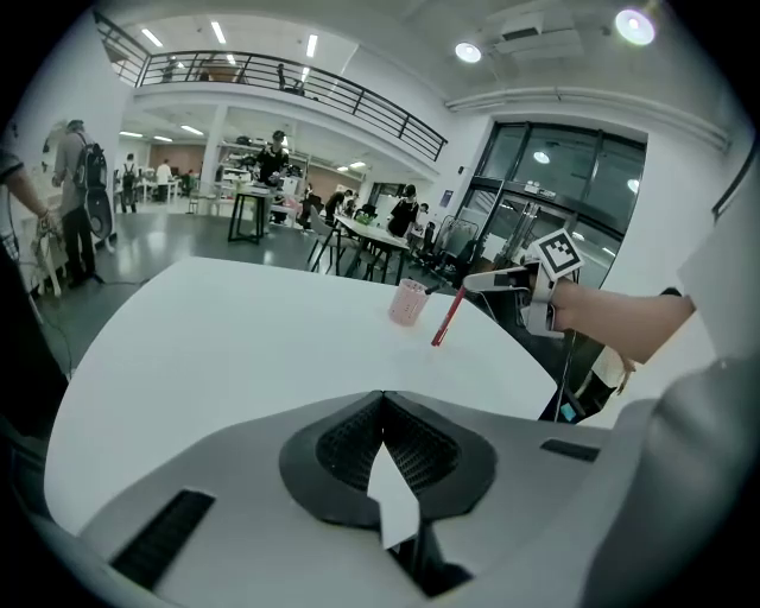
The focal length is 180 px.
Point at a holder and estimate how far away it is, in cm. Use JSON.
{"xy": [407, 303], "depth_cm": 44.8}
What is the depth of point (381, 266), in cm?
205.0
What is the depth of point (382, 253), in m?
2.349
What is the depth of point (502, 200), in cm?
316.9
